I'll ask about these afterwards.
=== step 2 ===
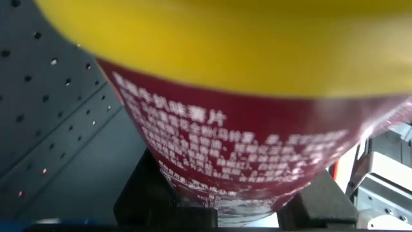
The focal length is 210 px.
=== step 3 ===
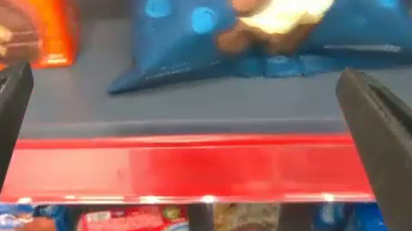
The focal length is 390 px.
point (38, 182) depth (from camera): 9.0 in.
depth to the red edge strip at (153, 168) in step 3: 9.0 in.
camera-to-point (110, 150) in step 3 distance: 8.7 in.
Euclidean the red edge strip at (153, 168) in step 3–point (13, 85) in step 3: 5.3 in.
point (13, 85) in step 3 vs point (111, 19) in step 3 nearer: Point (13, 85) in step 3.
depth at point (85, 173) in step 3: 9.0 in.
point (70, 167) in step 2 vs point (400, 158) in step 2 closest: Point (70, 167) in step 2.
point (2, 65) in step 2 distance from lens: 5.7 in.
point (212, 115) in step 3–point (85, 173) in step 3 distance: 3.3 in.
